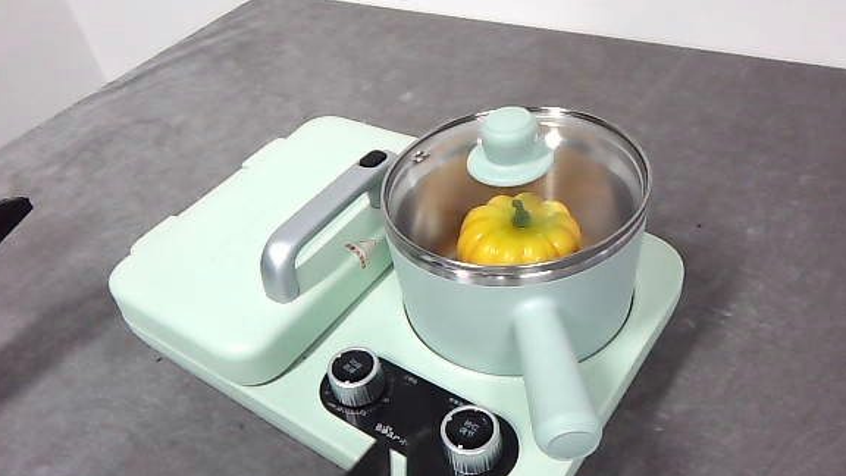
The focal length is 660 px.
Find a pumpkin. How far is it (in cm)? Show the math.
Location: (519, 232)
Endpoints: (460, 228), (579, 228)
Size in pixels = 579 - 460 = 119 px
Actual size ≈ 7.6 cm
Distance = focal length × actual size / size in pixels = 660 × 7.6 / 119 = 42.2 cm
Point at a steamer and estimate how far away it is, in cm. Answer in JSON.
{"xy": [501, 312], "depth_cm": 36.2}
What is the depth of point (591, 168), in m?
0.413
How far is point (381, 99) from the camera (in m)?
0.784
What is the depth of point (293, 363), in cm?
44.0
